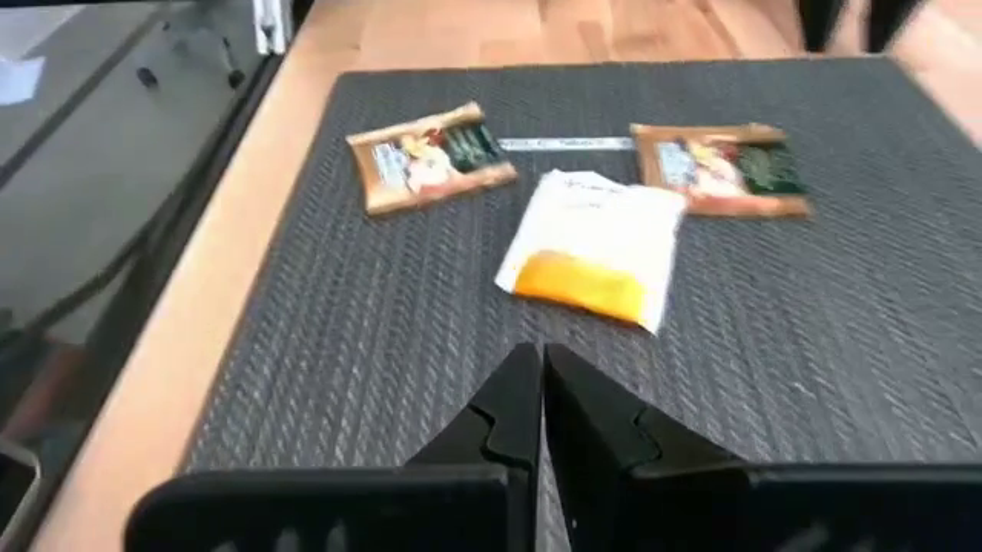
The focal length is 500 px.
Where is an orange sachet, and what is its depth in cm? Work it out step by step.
Pixel: (597, 253)
Endpoints: (522, 222), (672, 265)
Span in pixels = √((672 - 522)² + (265 - 222)²) = 156 px
Physical span ≈ 6.9 cm
Distance = focal length · physical span / span in pixels = 500 · 6.9 / 156 = 22.1 cm
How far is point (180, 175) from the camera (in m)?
0.270
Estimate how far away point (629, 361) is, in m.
0.190
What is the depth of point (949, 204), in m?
0.234
